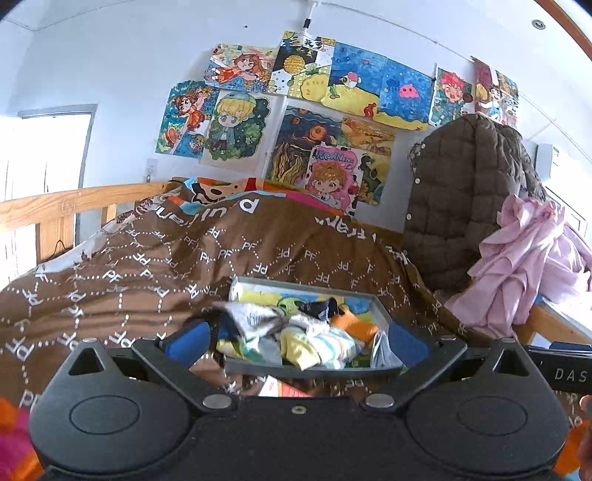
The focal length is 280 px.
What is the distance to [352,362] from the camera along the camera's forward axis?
1.596 feet

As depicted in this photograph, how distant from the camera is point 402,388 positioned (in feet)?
0.212

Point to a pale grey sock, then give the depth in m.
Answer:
[252,318], 0.458 m

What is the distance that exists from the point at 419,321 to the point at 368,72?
3.719ft

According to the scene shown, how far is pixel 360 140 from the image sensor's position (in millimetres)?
1173

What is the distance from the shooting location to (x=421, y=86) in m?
1.102

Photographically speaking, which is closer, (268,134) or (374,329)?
(374,329)

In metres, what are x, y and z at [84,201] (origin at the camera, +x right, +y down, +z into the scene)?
(-0.522, -0.131, 0.510)

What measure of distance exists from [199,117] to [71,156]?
34.12 inches

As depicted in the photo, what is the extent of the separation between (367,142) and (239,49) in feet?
2.554

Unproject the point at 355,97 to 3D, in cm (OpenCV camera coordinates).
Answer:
(25.6, -73.6, 111.7)

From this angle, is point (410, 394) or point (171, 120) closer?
point (410, 394)

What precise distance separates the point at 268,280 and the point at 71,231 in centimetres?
50.2

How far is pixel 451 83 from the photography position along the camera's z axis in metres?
1.096

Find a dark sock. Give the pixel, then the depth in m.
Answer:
[318,307], 0.504 m

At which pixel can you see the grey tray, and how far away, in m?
(296,370), 0.414 m

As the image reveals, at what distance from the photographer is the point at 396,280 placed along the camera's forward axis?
75.6 centimetres

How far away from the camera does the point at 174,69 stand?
1.043 m

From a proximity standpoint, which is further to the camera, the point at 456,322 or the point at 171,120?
the point at 171,120

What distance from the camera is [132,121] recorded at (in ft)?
3.618
